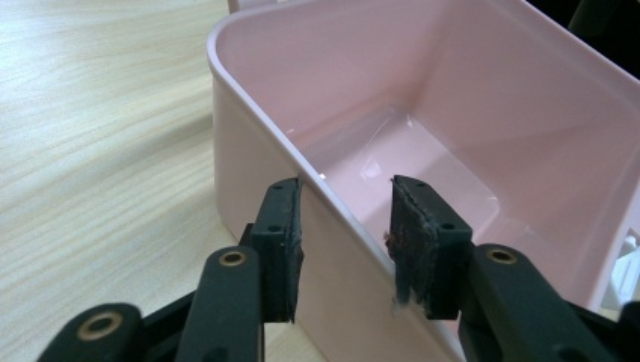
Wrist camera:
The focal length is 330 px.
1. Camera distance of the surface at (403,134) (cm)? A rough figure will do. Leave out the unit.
29
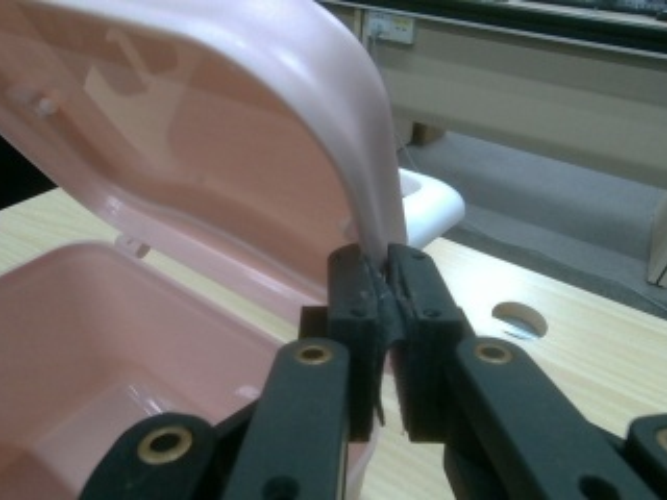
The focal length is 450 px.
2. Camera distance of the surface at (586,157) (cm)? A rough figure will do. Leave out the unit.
143
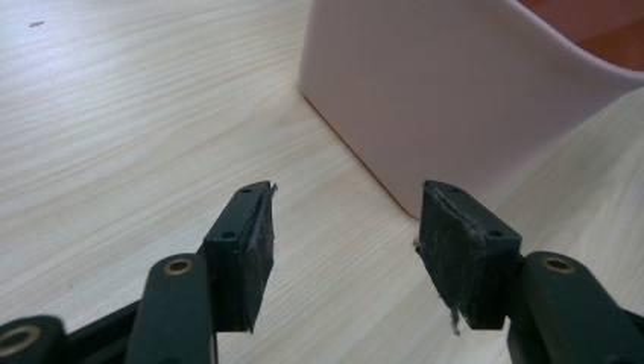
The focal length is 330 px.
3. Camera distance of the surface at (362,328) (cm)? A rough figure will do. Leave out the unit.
17
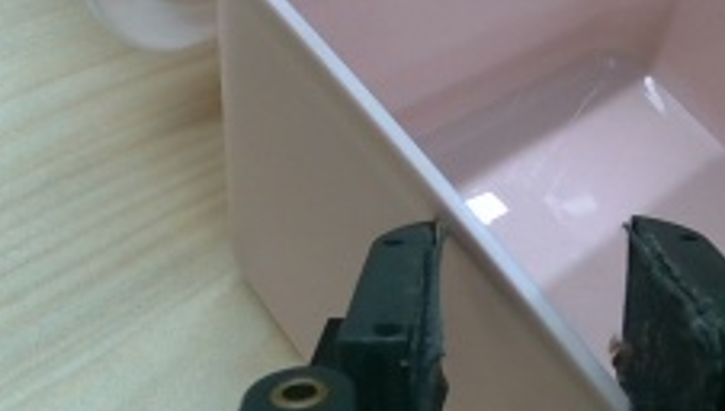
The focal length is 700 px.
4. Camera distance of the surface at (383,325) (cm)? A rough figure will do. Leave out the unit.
8
